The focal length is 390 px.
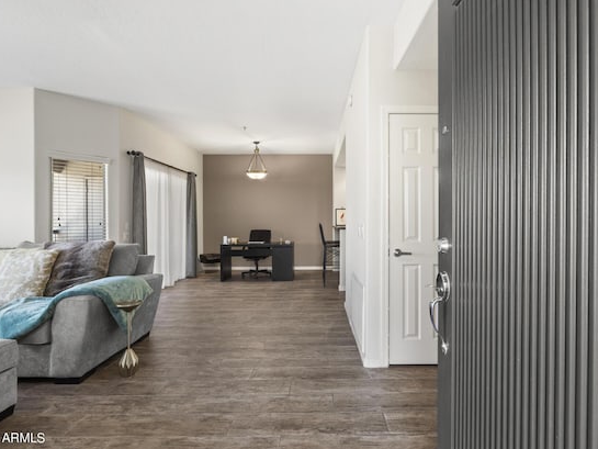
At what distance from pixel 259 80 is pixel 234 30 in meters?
1.14

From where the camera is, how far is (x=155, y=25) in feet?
10.5

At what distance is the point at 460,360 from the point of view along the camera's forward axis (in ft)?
3.64

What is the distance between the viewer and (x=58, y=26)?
330 cm

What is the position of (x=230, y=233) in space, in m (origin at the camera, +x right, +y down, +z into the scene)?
(-1.57, 0.20, 9.27)

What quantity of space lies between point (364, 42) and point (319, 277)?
18.0 feet

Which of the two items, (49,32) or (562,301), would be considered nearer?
(562,301)

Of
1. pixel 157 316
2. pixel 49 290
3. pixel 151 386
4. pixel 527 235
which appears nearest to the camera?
pixel 527 235

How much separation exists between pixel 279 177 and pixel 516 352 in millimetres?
8551

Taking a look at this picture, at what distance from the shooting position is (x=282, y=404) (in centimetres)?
249

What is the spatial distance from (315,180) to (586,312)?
8640mm

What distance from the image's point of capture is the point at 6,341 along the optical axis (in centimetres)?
244

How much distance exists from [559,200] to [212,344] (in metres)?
3.54

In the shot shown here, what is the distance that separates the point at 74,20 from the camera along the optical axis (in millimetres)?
3192

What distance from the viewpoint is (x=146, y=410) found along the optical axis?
247 centimetres

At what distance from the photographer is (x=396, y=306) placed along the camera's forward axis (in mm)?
3108

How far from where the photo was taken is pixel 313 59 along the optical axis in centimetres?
381

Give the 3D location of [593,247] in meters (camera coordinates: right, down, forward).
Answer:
(0.46, 0.04, 0.59)

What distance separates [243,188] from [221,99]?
424 cm

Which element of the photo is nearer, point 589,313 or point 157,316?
point 589,313

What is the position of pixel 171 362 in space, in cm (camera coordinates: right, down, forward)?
(-103, 113, 327)

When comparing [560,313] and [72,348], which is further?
[72,348]

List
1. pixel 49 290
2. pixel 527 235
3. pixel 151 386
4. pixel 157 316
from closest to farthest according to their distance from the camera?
pixel 527 235
pixel 151 386
pixel 49 290
pixel 157 316
